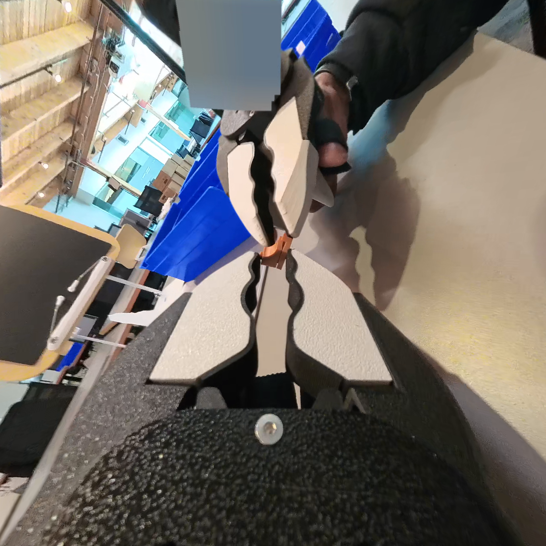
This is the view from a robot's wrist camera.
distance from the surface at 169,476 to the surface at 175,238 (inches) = 15
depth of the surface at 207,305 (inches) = 3
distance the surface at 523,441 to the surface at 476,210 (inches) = 5
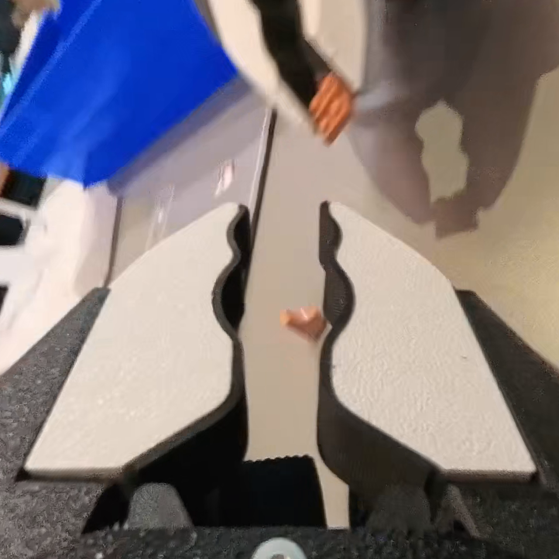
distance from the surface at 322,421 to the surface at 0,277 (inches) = 19
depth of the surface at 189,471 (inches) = 3
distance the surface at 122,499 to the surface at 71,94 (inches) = 14
